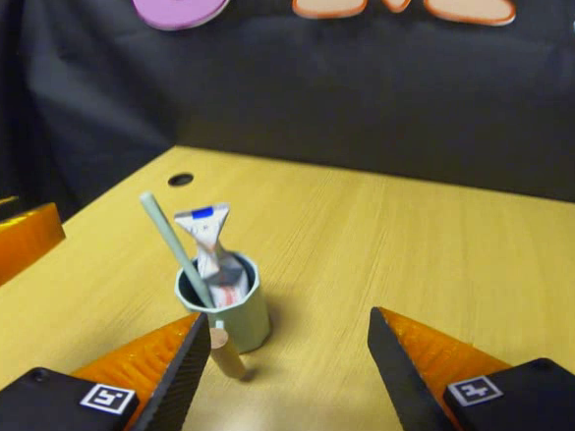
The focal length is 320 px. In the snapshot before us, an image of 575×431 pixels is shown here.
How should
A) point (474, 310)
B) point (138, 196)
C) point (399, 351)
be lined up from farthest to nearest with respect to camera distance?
point (138, 196) > point (474, 310) > point (399, 351)

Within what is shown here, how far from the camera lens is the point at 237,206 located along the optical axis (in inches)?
21.45

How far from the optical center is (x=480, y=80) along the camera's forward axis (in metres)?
0.394

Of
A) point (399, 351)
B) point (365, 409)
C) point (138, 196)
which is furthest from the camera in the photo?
point (138, 196)

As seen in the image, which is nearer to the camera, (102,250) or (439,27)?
(439,27)

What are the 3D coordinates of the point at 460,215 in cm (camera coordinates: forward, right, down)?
(47.7, 29.3, 0.6)

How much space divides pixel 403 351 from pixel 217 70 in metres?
0.598

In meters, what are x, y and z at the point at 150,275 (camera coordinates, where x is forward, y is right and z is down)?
(0.416, -0.195, 0.101)

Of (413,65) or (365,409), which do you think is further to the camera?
(413,65)

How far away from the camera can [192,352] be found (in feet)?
0.385

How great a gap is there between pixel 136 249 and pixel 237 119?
35.6 centimetres

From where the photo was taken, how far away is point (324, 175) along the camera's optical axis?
61.3 cm

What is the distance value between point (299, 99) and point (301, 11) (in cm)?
18.6

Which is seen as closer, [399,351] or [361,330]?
[399,351]

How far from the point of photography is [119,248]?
1.521 feet

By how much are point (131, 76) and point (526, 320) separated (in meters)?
0.816

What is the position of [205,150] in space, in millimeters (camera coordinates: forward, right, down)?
(709, -193, -171)

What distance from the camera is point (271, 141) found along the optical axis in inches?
24.73

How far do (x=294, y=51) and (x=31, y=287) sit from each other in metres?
0.643

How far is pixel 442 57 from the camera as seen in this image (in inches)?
15.48

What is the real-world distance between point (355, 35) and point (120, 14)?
0.446 m

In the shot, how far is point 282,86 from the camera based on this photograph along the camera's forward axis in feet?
1.732

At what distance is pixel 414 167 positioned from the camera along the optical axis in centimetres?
55.4
